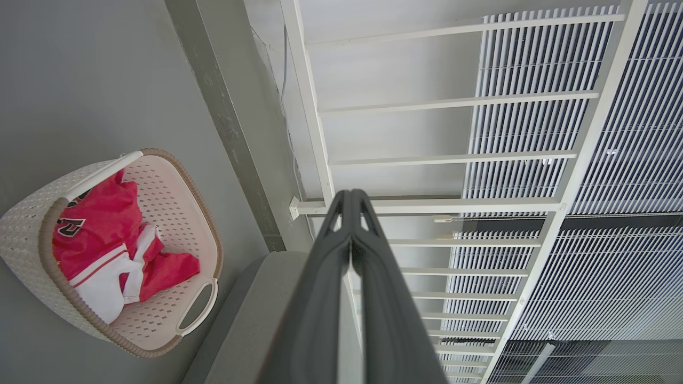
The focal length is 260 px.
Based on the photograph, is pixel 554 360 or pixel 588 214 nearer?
pixel 588 214

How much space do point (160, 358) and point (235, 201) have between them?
0.419 m

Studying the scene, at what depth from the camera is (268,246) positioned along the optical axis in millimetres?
976

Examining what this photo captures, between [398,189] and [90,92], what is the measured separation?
1.047m

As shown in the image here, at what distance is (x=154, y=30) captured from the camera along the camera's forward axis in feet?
1.731

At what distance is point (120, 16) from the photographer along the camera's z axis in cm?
45.6

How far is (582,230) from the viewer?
0.981m

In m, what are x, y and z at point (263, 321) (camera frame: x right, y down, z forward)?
(-0.171, 0.315, 0.576)

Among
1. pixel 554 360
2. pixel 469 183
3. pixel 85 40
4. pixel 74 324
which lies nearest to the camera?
pixel 74 324

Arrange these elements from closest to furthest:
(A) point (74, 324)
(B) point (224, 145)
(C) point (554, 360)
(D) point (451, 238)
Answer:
(A) point (74, 324) < (B) point (224, 145) < (D) point (451, 238) < (C) point (554, 360)

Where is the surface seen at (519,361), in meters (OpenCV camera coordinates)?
(1.103, 1.106, 1.514)

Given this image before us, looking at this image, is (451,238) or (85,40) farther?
(451,238)

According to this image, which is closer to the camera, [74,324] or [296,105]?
[74,324]

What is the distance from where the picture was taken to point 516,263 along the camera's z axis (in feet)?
3.616

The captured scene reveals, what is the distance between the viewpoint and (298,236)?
3.636 feet

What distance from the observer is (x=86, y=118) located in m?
0.400

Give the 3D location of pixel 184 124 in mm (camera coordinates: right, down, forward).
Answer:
(-365, -136, 604)

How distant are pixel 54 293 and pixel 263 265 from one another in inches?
18.74

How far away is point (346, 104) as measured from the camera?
1.017m

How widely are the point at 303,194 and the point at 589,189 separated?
1.121 meters

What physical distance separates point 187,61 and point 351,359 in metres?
0.868

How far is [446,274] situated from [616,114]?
82.8 cm

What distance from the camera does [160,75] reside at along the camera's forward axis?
0.541 metres
